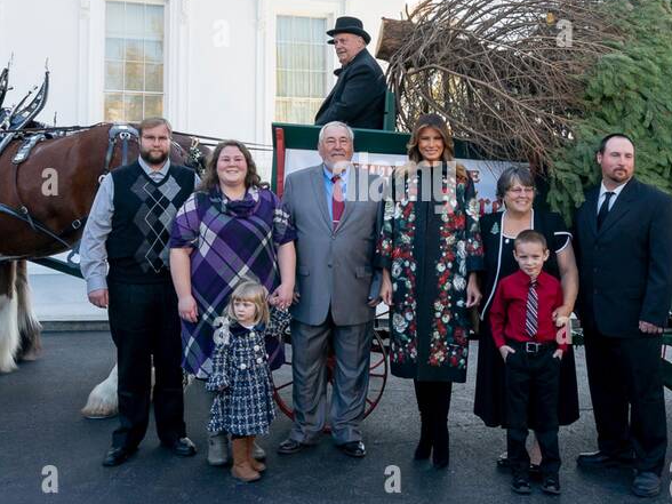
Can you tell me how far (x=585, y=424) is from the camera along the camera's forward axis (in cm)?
572

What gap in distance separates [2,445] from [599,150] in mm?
4107

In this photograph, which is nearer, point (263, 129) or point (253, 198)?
point (253, 198)

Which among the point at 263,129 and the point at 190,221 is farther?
the point at 263,129

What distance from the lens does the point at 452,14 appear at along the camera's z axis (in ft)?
16.7

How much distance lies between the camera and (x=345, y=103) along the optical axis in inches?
209

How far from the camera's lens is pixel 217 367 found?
4508 mm

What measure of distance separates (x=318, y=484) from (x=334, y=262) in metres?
1.27

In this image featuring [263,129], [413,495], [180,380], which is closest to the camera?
[413,495]

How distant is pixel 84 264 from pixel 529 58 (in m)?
2.90

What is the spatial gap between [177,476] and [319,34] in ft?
36.9

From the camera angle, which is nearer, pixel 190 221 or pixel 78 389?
pixel 190 221

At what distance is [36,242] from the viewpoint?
610cm

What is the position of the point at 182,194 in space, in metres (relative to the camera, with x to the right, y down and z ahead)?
(-0.93, -0.36, 4.97)

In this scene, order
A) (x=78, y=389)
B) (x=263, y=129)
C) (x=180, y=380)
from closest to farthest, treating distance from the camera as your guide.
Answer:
(x=180, y=380), (x=78, y=389), (x=263, y=129)

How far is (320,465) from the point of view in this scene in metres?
4.78

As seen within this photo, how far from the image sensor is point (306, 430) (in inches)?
199

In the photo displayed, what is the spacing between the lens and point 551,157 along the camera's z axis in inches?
180

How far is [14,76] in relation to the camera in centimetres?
1307

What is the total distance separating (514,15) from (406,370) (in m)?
2.31

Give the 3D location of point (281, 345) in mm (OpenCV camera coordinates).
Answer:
(-315, 555, 4807)

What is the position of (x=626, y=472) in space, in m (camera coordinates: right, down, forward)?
(1.72, 1.30, 4.61)

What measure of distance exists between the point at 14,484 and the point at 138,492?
2.40ft
